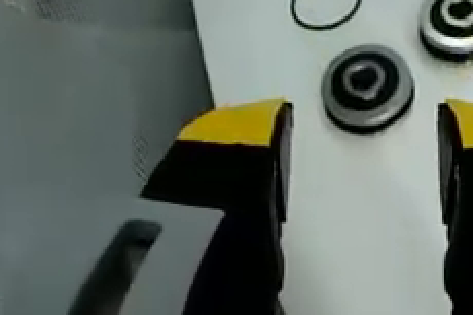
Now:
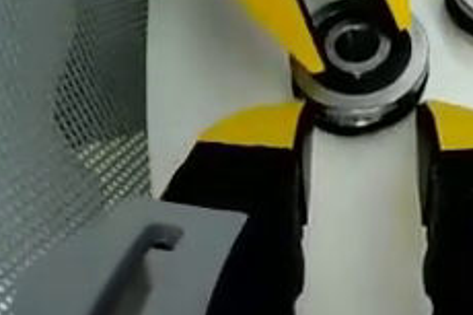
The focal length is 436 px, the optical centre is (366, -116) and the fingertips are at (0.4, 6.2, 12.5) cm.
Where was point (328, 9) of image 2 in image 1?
[341, 56]
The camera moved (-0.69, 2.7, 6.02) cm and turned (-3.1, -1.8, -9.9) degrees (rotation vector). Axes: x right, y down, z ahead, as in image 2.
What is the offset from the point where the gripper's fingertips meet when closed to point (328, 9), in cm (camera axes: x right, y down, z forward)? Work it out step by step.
In image 1: (341, 56)
Lens distortion: too large to triangulate
Depth by eye: about 13.1 cm
Right of the camera: about -1.2 cm
Down from the camera: about 3.9 cm
Offset = (right, down, depth) - fingertips = (-1.2, 3.9, 13.1) - (0.4, 6.2, 12.5) = (-1.6, -2.3, 0.6) cm
Would closing now pinch that exact spot? no
